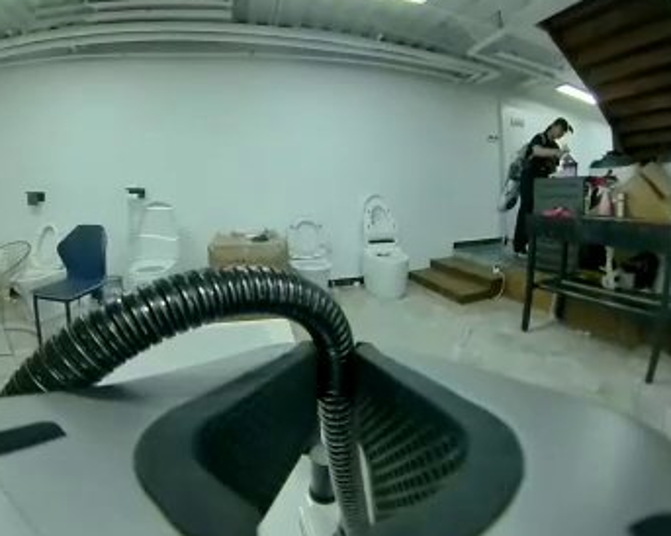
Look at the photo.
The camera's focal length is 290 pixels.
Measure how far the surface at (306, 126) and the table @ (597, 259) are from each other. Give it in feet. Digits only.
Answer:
9.4
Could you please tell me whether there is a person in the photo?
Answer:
Yes, there is.
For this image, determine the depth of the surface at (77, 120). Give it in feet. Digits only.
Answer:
6.8
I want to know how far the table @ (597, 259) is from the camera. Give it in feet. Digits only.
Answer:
6.1
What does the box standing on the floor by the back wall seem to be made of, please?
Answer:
It seems to be made of cardboard.
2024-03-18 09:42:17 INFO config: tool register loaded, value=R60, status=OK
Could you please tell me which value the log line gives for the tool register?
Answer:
The log line gives the value R60.
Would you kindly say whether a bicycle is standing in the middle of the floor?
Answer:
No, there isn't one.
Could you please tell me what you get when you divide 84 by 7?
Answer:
Dividing 84 by 7 gives 12.
